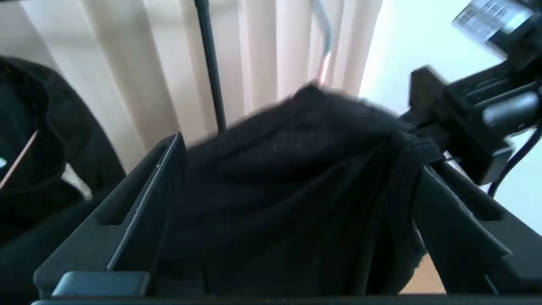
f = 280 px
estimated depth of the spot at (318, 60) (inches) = 37.7
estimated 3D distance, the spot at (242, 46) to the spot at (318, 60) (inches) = 11.8
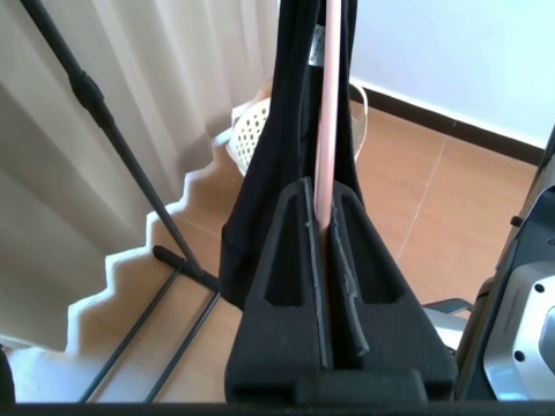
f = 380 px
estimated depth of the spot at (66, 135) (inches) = 34.3
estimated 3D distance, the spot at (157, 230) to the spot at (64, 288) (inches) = 14.1
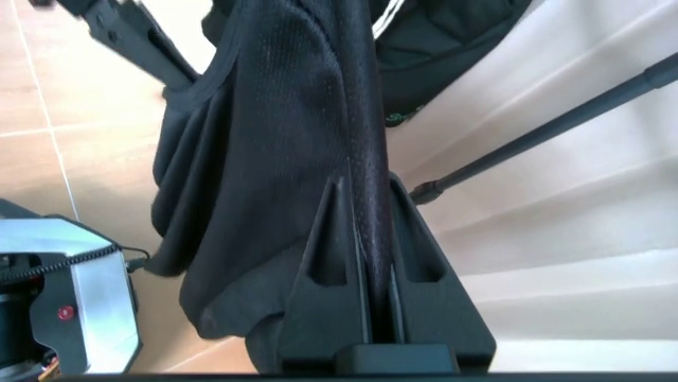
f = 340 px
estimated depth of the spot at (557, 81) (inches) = 23.2
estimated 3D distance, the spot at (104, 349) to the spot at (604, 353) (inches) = 40.1
